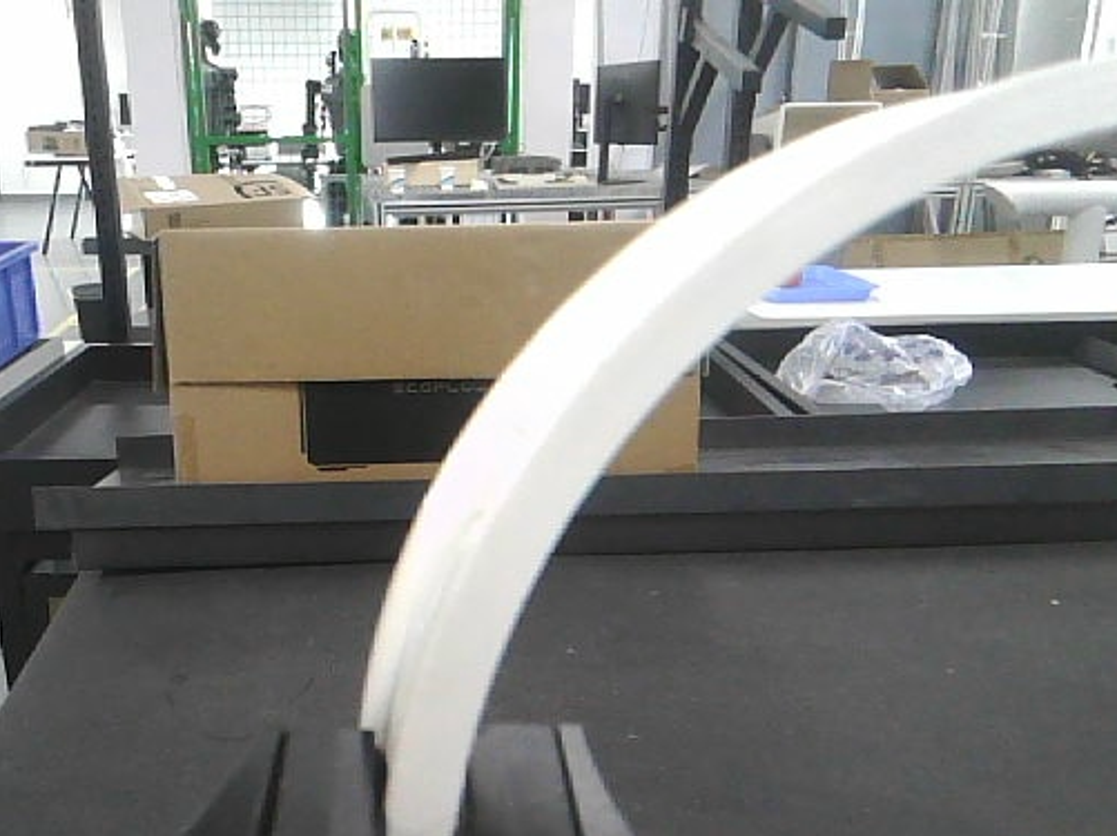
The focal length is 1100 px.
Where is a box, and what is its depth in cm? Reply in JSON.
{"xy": [331, 355], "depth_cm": 92.5}
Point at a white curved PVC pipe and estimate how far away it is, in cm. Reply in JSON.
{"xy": [545, 433], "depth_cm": 8.8}
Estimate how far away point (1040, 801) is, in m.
0.648
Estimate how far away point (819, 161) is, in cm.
8.9
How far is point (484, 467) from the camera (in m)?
0.094
